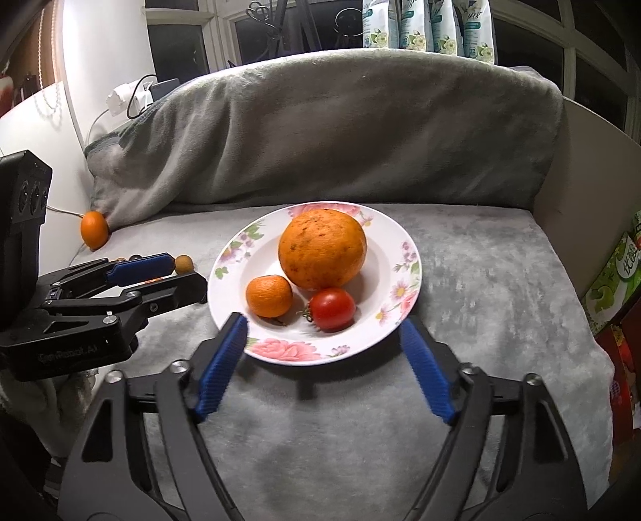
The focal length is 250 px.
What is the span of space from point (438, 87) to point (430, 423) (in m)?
0.30

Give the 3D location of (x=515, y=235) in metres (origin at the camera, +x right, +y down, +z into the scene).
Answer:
(0.229, -0.021, 0.227)

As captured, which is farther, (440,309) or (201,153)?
(201,153)

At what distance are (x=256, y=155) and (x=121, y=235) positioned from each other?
1.040 feet

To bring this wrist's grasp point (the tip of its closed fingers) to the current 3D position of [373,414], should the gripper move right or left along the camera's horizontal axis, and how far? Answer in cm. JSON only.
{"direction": "right", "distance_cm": 3.1}

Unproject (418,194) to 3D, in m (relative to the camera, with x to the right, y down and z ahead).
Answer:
(0.121, -0.074, 0.289)

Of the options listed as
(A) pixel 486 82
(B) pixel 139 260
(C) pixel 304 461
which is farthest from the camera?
(A) pixel 486 82

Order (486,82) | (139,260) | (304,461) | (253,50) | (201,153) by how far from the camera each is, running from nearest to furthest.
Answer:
(304,461), (139,260), (486,82), (201,153), (253,50)

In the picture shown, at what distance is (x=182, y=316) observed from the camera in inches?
8.20

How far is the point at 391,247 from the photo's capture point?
0.21 metres

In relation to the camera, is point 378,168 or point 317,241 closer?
point 317,241

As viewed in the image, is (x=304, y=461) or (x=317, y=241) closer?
(x=304, y=461)

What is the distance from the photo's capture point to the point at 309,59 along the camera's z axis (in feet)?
0.68

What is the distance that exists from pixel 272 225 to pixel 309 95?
0.493 feet

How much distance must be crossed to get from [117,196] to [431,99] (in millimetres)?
551

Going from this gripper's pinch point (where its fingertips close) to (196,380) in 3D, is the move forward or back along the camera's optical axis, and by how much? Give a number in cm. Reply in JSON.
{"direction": "back", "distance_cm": 6.3}

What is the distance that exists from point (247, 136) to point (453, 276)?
0.894ft

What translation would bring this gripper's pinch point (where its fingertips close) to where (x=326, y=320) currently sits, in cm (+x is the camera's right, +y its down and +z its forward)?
(0.2, 1.0, 3.7)

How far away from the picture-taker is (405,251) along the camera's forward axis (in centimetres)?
20.2

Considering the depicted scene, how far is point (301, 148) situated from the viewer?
27.0cm

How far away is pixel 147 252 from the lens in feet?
0.97

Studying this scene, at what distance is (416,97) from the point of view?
0.21 metres

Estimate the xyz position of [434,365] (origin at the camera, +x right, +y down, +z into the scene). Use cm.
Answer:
(4.0, 4.1, 7.6)

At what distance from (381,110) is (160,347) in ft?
1.08

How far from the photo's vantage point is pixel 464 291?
190mm

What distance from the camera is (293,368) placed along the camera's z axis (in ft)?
0.53

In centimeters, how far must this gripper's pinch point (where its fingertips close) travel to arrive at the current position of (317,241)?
6.3
